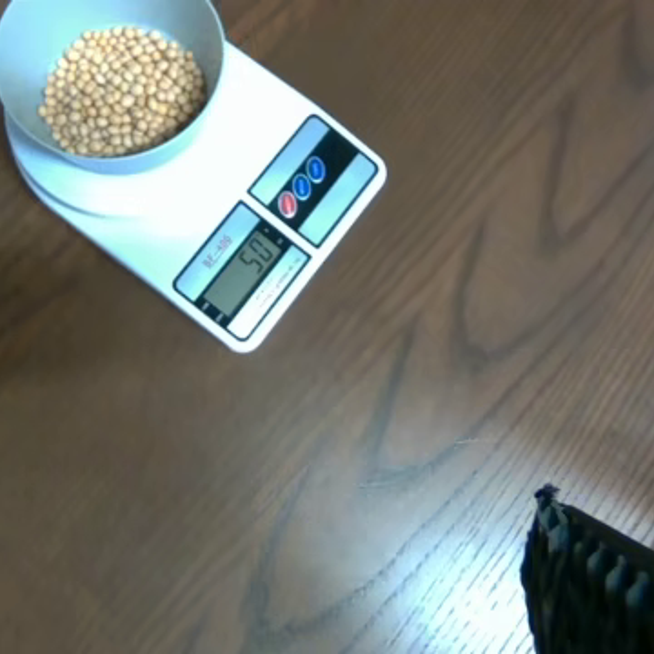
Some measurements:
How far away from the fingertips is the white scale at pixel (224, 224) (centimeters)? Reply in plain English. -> 28 cm, roughly.
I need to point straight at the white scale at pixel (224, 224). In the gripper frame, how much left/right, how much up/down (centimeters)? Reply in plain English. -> Go 2 cm to the left and 3 cm down.
